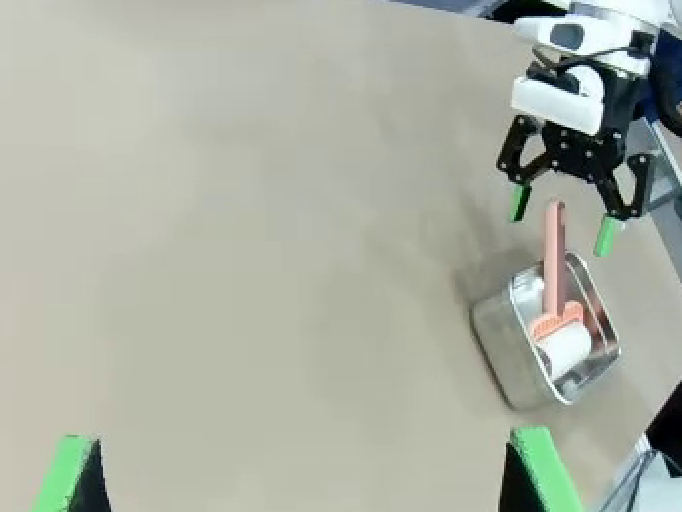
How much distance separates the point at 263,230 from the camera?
1.692ft

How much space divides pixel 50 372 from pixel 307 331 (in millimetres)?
196

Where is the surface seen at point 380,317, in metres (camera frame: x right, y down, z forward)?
(0.031, 0.048, 0.563)

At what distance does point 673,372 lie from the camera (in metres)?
0.96

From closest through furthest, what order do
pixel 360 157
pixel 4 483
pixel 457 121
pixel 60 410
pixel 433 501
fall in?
pixel 4 483 → pixel 60 410 → pixel 433 501 → pixel 360 157 → pixel 457 121

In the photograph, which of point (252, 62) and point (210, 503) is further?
point (252, 62)

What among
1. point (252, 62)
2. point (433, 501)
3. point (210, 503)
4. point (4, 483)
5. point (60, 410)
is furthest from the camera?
point (252, 62)

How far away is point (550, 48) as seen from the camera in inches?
22.69

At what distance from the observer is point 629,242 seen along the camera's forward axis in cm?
103.0

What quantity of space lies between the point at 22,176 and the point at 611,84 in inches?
18.48

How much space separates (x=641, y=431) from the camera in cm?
81.2

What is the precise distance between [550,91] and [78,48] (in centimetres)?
36.2

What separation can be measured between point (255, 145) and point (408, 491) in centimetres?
28.6

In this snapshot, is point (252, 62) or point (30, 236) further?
point (252, 62)

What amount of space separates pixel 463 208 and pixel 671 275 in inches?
23.26

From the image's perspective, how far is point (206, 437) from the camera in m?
0.41

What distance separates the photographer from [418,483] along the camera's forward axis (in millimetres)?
516

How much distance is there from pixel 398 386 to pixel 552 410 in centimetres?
23.0

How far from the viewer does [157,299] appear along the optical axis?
0.43 m

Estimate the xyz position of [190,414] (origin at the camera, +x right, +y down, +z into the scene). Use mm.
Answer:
(-88, 94, 411)

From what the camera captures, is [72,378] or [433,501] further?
[433,501]

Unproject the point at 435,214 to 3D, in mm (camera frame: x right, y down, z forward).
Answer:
(91, -39, 681)

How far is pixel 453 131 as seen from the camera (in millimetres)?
773
